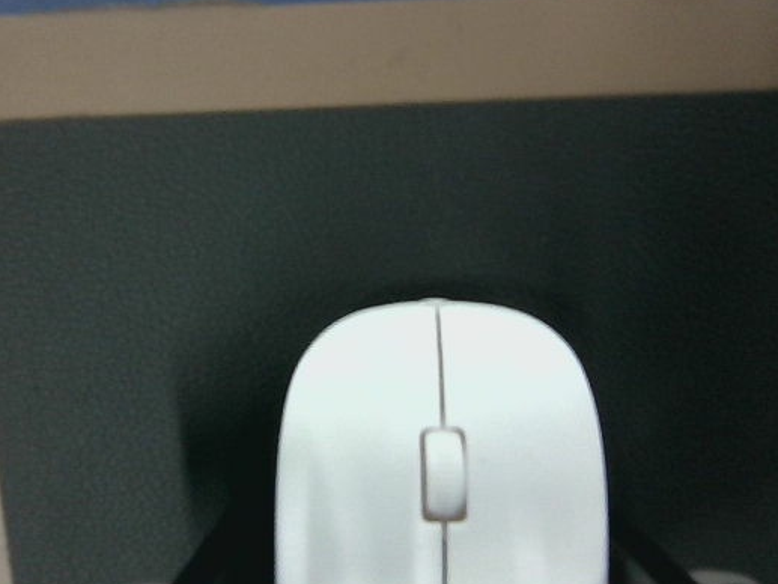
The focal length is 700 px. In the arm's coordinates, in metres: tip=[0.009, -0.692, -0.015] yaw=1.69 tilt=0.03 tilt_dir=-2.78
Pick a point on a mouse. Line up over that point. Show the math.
Mouse: at (440, 482)
Spot straight below the gripper: (412, 519)
Error right in the image: about 0.002 m
Error up in the image: about 0.024 m
Image right, in the arm's axes = (cos(yaw), sin(yaw)) = (cos(1.69), sin(1.69)) = (-0.119, 0.993)
Image up, in the arm's axes = (-sin(yaw), cos(yaw)) = (-0.993, -0.119)
Move = error right * image right + error up * image up = 0.002 * (-0.119, 0.993) + 0.024 * (-0.993, -0.119) = (-0.024, -0.001) m
Goal = tip + move = (0.009, -0.692) + (-0.024, -0.001) = (-0.015, -0.693) m
Distance to move = sqrt((-0.024)^2 + (-0.001)^2) = 0.024 m
Already lined up (within 0.02 m)? 0.024 >= 0.02, so no
